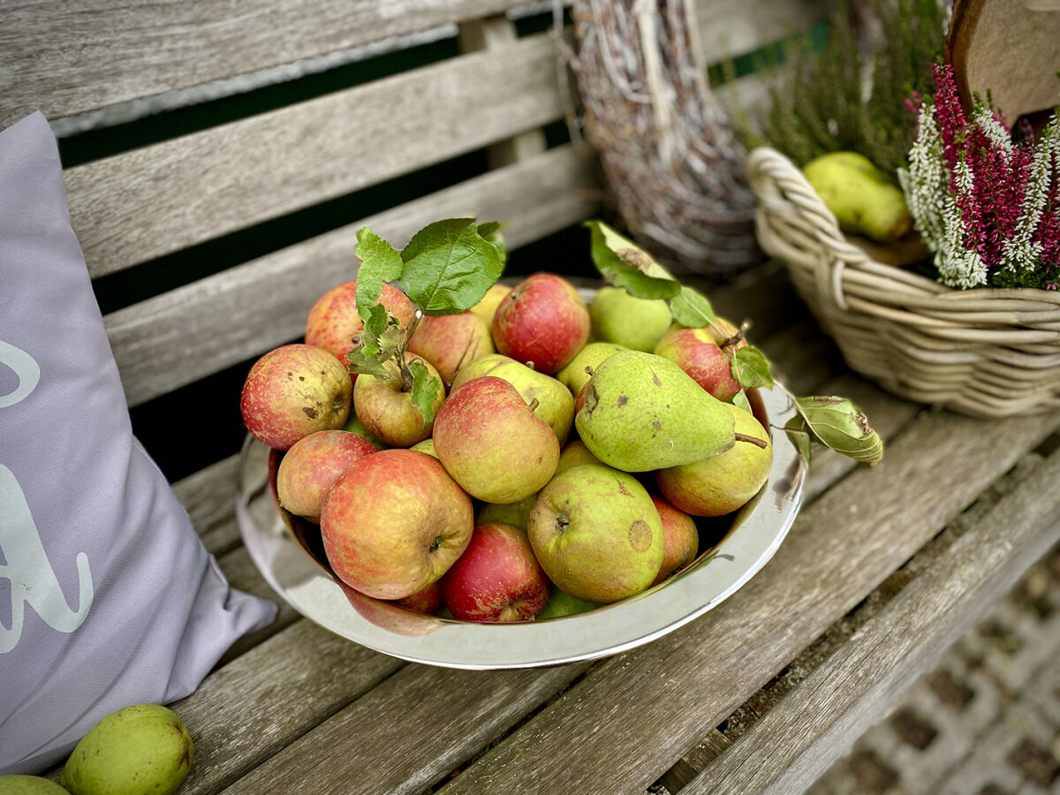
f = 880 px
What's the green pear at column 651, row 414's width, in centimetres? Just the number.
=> 6.2
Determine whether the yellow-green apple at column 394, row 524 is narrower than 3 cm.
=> No
